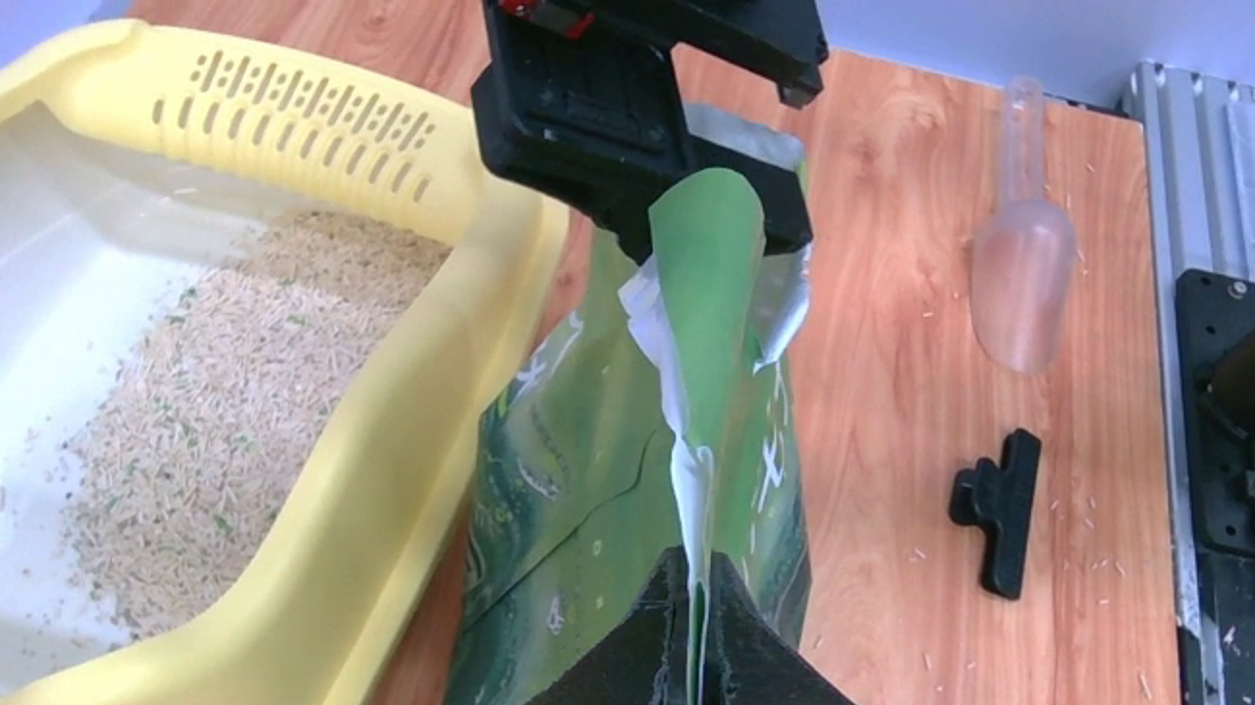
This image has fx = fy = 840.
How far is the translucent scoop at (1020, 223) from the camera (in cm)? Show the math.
Actual size ~ 5.0 cm
Edges: (992, 218), (1073, 233)
Apparent size = sqrt((1073 - 992)**2 + (233 - 218)**2) = 82 px
Distance = focal length * actual size / apparent size = 840 * 5.0 / 82 = 51.2 cm
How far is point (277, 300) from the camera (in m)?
0.456
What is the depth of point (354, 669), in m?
0.303
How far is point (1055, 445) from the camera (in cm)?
48.7
